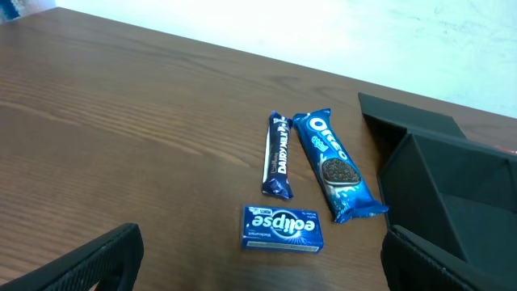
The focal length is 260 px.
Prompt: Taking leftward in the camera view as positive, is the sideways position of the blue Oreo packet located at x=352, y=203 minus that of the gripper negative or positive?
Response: Negative

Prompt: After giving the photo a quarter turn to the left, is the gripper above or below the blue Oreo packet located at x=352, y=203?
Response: Below

